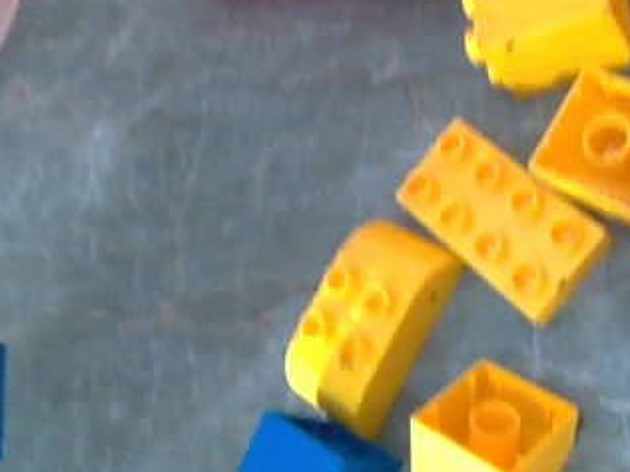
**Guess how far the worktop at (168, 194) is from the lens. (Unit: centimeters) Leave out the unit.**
32.7

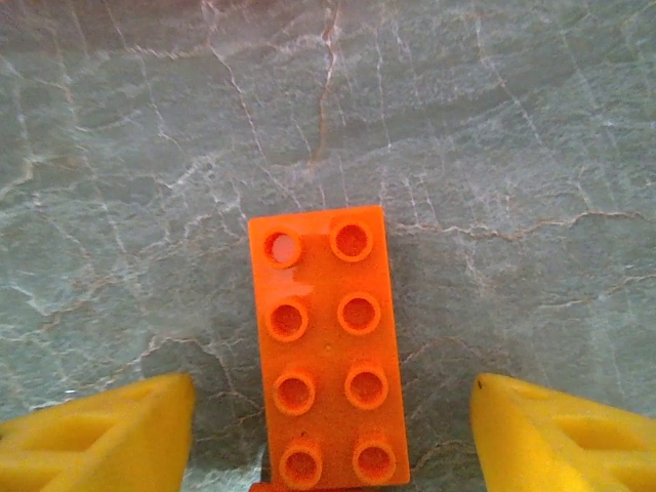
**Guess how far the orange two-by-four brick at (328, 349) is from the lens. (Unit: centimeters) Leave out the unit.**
8.7

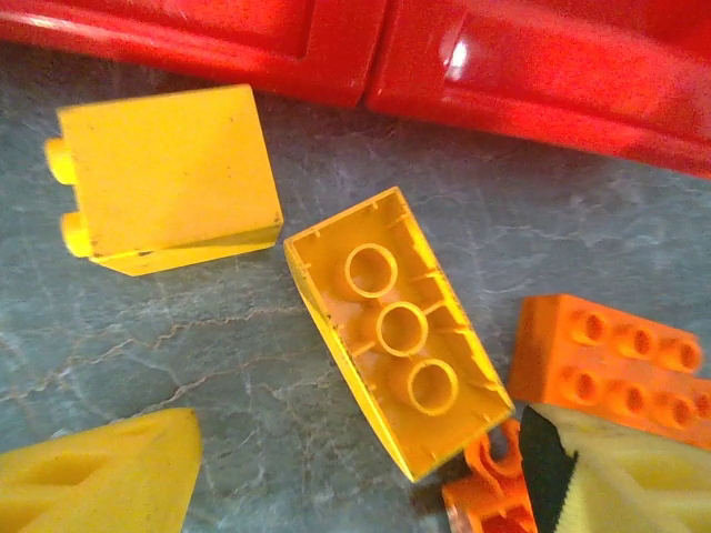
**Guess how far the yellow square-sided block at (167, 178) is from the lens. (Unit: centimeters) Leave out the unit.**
8.9

